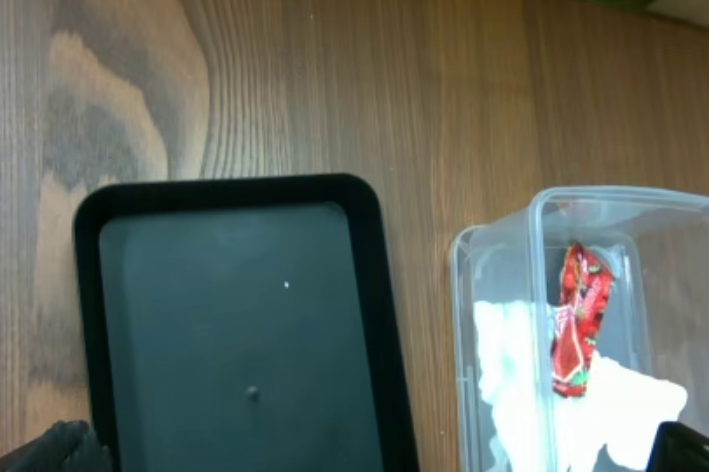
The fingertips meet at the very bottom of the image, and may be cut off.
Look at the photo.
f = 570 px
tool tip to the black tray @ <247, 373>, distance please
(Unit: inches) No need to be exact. 12 inches
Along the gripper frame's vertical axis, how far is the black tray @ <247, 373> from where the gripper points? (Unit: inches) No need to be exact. 6 inches down
